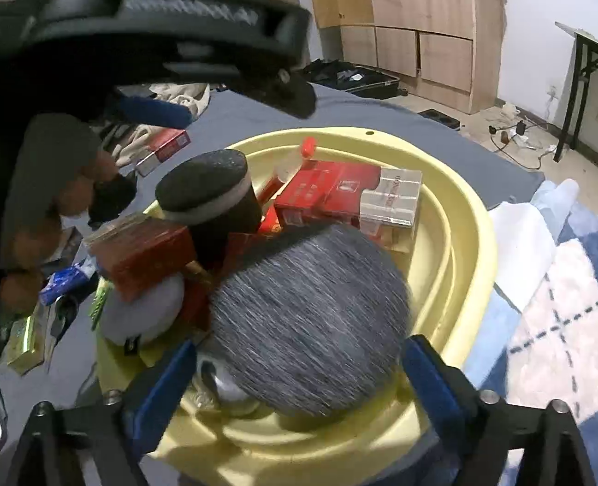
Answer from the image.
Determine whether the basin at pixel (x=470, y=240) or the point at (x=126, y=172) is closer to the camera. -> The basin at pixel (x=470, y=240)
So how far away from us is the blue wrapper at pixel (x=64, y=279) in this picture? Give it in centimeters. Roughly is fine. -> Approx. 20 cm
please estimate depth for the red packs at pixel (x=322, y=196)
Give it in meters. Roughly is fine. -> Approx. 0.17 m
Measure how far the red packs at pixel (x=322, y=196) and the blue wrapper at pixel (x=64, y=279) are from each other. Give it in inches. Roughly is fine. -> Approx. 9 in
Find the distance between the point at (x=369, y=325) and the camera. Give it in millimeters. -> Approx. 98 mm
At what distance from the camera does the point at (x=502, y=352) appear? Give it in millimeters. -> Approx. 126 mm
